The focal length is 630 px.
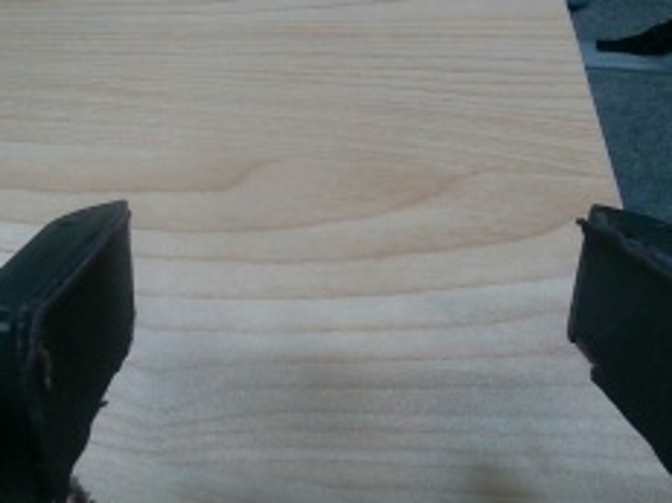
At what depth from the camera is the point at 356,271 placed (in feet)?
0.494

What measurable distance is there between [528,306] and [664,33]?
4.056 ft

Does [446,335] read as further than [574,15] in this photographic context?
No

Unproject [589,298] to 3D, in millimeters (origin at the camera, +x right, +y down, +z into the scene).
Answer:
(37, 7, 97)

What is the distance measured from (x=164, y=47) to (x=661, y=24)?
1217 mm

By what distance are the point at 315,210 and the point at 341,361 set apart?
0.144 ft

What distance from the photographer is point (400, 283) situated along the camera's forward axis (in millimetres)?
149

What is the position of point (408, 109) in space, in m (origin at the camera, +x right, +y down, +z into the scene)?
(0.021, -0.043, 0.189)

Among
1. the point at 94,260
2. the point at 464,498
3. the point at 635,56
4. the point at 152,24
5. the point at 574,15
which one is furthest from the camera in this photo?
the point at 574,15

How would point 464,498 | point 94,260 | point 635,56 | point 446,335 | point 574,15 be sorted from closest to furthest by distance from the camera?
1. point 94,260
2. point 464,498
3. point 446,335
4. point 635,56
5. point 574,15

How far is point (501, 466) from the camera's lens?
0.123 meters

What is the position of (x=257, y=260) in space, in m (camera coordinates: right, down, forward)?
(-0.019, 0.002, 0.153)

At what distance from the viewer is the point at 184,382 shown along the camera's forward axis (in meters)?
0.132

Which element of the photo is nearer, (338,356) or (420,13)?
(338,356)

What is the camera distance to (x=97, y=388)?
8.3 centimetres

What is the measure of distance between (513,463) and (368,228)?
63mm

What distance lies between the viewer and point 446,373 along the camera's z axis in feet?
0.441

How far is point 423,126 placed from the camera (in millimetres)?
184

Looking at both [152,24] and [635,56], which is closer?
[152,24]

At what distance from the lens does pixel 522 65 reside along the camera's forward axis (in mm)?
203

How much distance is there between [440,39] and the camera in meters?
0.213

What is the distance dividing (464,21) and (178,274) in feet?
0.452

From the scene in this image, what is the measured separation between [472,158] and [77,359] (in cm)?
12.7
